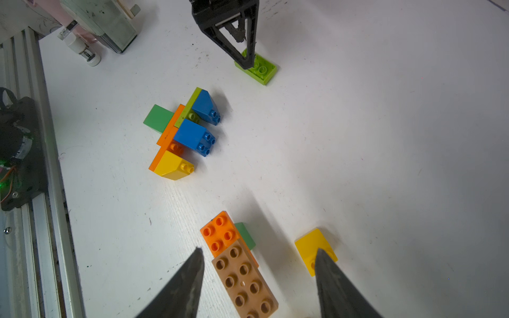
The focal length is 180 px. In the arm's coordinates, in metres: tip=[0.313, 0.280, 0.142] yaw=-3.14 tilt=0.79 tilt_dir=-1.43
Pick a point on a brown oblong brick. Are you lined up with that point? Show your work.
Brown oblong brick: pixel (243, 280)
Spot straight below the gripper: (270, 238)
Error right in the image ≈ -0.022 m
Error up in the image ≈ -0.030 m
Image right, in the arm's axes = (cos(yaw), sin(yaw)) = (cos(-3.14), sin(-3.14)) = (-1.000, -0.002)
Image up, in the arm's axes = (-sin(yaw), cos(yaw)) = (0.002, -1.000)
Move = error right · image right + error up · image up = -0.022 · (-1.000, -0.002) + (-0.030) · (0.002, -1.000) = (0.022, 0.030) m
Target = tip + move = (0.313, 0.280) + (0.022, 0.030) = (0.335, 0.310) m
Distance to move = √(0.022² + 0.030²) = 0.037 m
Lined up (within 0.02 m)? 0.037 ≥ 0.02, so no
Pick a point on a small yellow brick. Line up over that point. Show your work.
Small yellow brick: pixel (311, 243)
Spot straight below the gripper: (270, 238)
Error right in the image ≈ 0.045 m
Error up in the image ≈ -0.003 m
Image right, in the arm's axes = (cos(yaw), sin(yaw)) = (cos(-3.14), sin(-3.14)) = (-1.000, -0.002)
Image up, in the arm's axes = (-sin(yaw), cos(yaw)) = (0.002, -1.000)
Move = error right · image right + error up · image up = 0.045 · (-1.000, -0.002) + (-0.003) · (0.002, -1.000) = (-0.045, 0.003) m
Target = tip + move = (0.313, 0.280) + (-0.045, 0.003) = (0.268, 0.283) m
Distance to move = √((-0.045)² + 0.003²) = 0.045 m
Lined up already (within 0.02 m)? 0.045 ≥ 0.02, so no
